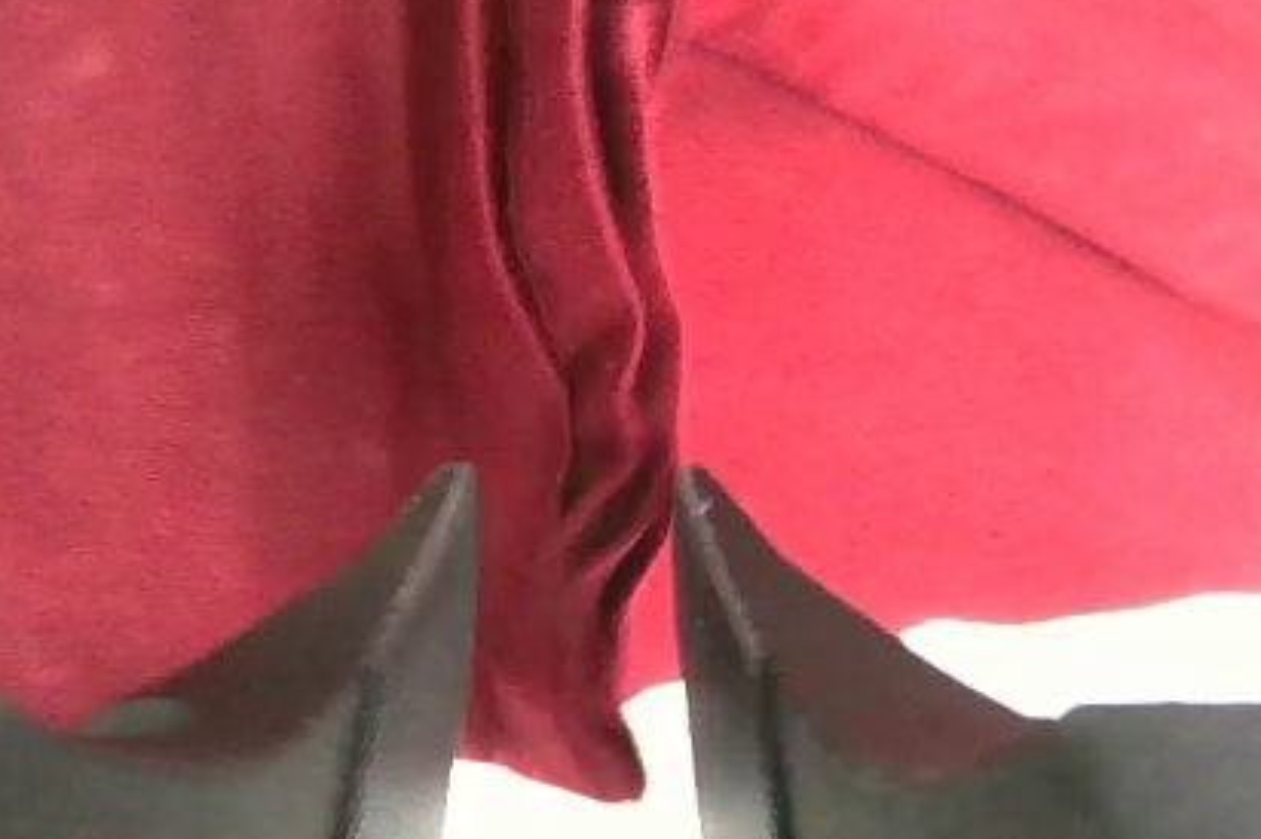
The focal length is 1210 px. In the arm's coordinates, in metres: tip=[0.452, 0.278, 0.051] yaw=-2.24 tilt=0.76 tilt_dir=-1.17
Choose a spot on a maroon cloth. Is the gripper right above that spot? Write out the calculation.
Maroon cloth: at (218, 47)
Spot straight below the gripper: (539, 464)
Error right in the image: about -0.036 m
Error up in the image: about 0.053 m
Image right, in the arm's axes = (cos(yaw), sin(yaw)) = (cos(-2.24), sin(-2.24)) = (-0.620, -0.784)
Image up, in the arm's axes = (-sin(yaw), cos(yaw)) = (0.784, -0.620)
Move = error right * image right + error up * image up = -0.036 * (-0.620, -0.784) + 0.053 * (0.784, -0.620) = (0.064, -0.005) m
Goal = tip + move = (0.452, 0.278) + (0.064, -0.005) = (0.516, 0.273) m
Length of the move = sqrt(0.064^2 + (-0.005)^2) = 0.064 m
Lined up (within 0.02 m)? 0.064 >= 0.02, so no
